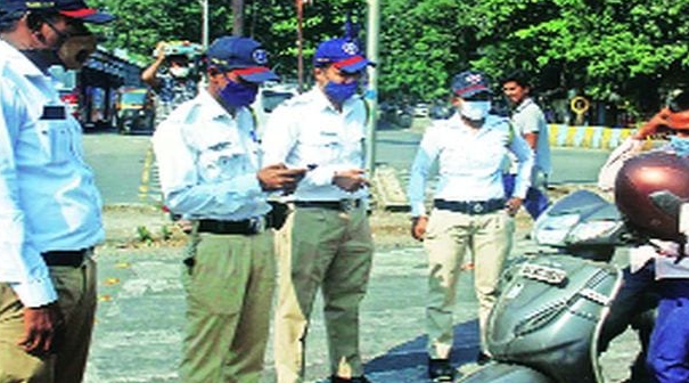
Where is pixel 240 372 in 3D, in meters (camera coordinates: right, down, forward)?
(-0.44, 0.77, 4.40)

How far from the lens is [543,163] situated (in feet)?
25.8

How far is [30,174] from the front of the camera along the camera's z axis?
3.15 metres

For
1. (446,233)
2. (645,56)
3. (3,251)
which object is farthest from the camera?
(645,56)

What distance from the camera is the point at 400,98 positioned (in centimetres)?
7117

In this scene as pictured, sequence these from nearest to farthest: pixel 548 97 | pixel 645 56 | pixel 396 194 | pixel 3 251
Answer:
pixel 3 251 → pixel 396 194 → pixel 645 56 → pixel 548 97

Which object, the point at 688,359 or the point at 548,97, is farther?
the point at 548,97

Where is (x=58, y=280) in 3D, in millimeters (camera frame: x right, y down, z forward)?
(-887, 278, 3223)

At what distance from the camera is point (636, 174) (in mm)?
3590

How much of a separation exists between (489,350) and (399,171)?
51.0 ft

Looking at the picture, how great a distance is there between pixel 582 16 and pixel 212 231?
3868 cm

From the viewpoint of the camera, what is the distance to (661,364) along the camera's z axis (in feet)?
12.7

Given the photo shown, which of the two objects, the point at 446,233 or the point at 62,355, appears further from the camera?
the point at 446,233

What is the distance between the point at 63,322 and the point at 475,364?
3465mm

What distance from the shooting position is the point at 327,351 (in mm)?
6375

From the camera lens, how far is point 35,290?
3.00 meters

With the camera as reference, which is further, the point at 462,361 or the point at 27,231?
the point at 462,361

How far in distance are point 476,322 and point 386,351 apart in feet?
3.60

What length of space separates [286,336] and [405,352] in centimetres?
152

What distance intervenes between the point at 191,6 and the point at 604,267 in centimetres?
4818

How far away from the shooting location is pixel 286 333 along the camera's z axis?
200 inches

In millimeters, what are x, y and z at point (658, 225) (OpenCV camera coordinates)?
(1137, 122, 3604)

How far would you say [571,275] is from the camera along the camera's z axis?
3.93 metres
